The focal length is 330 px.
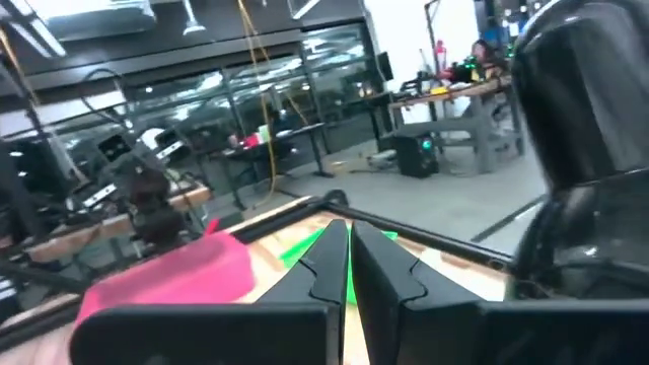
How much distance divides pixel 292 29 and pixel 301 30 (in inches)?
5.98

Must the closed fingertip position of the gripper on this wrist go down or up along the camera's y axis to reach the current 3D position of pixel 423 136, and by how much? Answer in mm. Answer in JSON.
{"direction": "up", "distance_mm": 464}

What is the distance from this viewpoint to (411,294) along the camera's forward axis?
61 millimetres

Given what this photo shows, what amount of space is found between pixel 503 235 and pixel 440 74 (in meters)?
2.086

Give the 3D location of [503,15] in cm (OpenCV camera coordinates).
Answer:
(203.1, -183.3, 365.8)

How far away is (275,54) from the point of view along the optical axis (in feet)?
15.368

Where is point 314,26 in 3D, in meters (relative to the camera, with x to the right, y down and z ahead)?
(-0.109, -2.233, 4.818)

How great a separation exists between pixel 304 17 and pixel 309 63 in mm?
633

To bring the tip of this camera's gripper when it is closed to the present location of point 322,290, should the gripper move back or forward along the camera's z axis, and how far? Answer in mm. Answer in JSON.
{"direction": "back", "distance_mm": 47}

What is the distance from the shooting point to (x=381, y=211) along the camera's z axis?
298.8 centimetres

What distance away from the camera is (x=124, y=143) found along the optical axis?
0.535 metres

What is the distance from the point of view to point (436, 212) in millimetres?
2652

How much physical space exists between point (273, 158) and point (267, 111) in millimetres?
730

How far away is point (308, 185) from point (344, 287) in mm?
4224

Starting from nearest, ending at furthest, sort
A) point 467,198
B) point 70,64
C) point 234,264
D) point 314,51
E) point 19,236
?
point 234,264, point 19,236, point 467,198, point 70,64, point 314,51

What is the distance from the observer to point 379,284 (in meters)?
0.072

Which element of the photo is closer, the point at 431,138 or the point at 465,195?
the point at 465,195

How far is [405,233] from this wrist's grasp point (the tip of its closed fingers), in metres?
0.488

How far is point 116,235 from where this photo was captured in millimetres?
1508

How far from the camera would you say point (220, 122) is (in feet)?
14.868

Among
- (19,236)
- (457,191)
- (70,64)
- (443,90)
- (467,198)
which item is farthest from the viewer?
(70,64)

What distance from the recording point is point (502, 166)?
322.8 cm

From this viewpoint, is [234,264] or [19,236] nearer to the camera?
[234,264]

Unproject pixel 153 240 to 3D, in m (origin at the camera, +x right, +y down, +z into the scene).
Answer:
(-0.348, 0.127, 0.678)

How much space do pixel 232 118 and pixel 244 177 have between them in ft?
2.865

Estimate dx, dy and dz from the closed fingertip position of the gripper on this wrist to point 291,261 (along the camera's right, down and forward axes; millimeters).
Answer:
(-57, 106, 395)

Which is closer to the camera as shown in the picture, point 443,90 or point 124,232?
point 124,232
